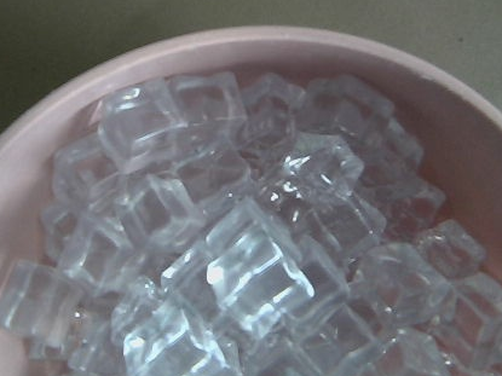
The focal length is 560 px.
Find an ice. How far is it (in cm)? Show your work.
Pixel: (446, 247)
Endpoints: (433, 266), (467, 233)
Apparent size = √((467 − 433)² + (266 − 233)²) = 47 px
True size ≈ 1.8 cm
Distance = focal length × true size / apparent size = 560 × 1.8 / 47 = 21.4 cm
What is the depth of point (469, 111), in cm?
15.7
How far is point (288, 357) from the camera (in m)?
0.196
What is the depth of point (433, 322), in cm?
19.8
